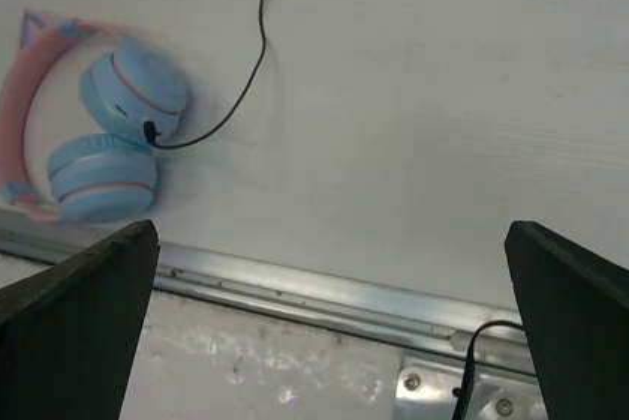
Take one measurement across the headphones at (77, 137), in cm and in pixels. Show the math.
True size ≈ 17.8 cm
Edge pixels: (48, 219), (116, 29)
Size in pixels = √((116 - 48)² + (219 - 29)²) = 202 px
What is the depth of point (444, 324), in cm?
39.9
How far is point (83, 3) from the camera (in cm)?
55.8
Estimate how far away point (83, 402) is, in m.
0.105
